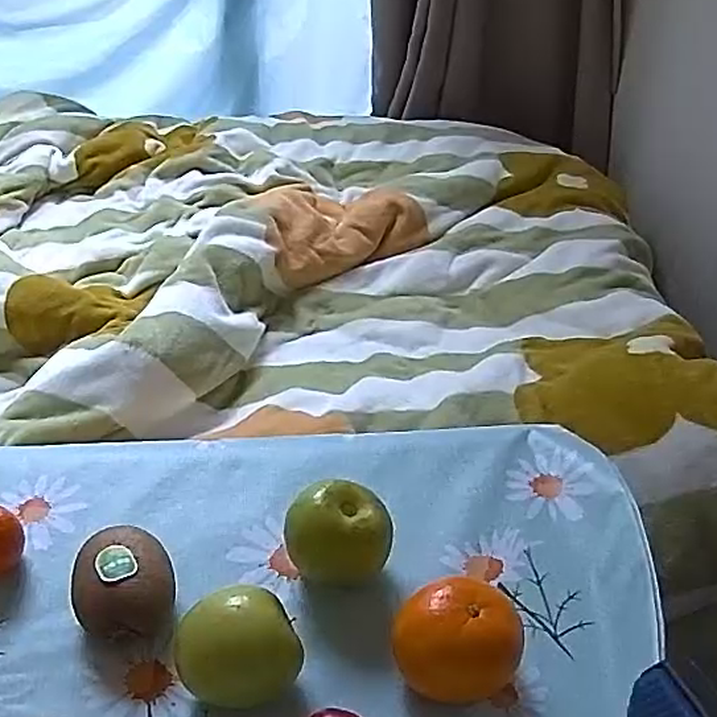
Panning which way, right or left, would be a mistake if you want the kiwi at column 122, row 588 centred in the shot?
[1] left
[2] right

[2]

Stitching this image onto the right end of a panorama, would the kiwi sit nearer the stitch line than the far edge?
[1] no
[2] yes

[2]

